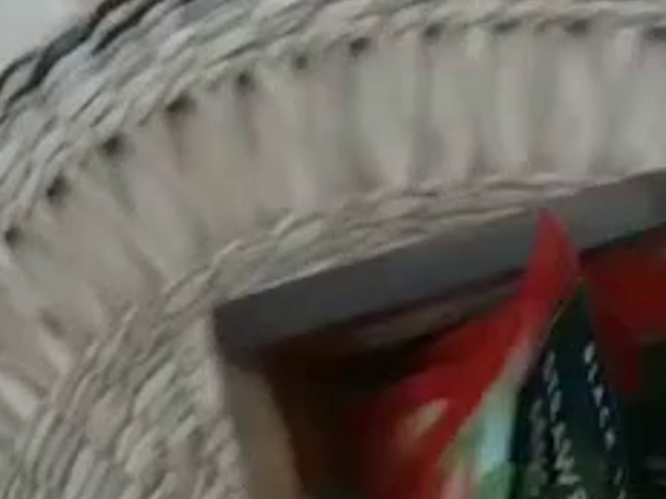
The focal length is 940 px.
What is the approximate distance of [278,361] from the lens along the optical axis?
0.138m

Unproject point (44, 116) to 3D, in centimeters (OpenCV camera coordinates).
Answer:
(-6.5, -2.9, 22.2)

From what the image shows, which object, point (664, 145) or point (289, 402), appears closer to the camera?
point (289, 402)

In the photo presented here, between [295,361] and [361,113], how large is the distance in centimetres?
8.3

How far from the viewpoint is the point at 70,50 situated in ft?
0.737

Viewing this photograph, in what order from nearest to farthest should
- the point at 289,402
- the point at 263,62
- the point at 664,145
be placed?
1. the point at 289,402
2. the point at 664,145
3. the point at 263,62

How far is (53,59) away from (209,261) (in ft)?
0.201

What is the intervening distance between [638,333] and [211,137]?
0.401ft

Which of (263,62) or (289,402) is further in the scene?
(263,62)

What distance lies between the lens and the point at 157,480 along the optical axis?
0.199 meters

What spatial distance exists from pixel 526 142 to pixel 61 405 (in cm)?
11.5

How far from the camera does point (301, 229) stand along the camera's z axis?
0.204m

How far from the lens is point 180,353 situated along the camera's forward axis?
204mm

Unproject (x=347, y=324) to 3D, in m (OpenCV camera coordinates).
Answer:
(0.002, 0.011, 0.131)

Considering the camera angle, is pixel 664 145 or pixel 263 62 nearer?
pixel 664 145

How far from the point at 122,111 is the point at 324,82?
0.151 feet

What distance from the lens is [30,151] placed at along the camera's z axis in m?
0.221

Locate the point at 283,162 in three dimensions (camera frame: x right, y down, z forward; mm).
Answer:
(-10, -18, 209)

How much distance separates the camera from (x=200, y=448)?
19.8cm

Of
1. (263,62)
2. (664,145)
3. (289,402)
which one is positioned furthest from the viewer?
(263,62)

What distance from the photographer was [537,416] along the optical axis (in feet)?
0.296

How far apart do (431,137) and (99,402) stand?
0.092 meters

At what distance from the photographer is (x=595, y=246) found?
119 mm
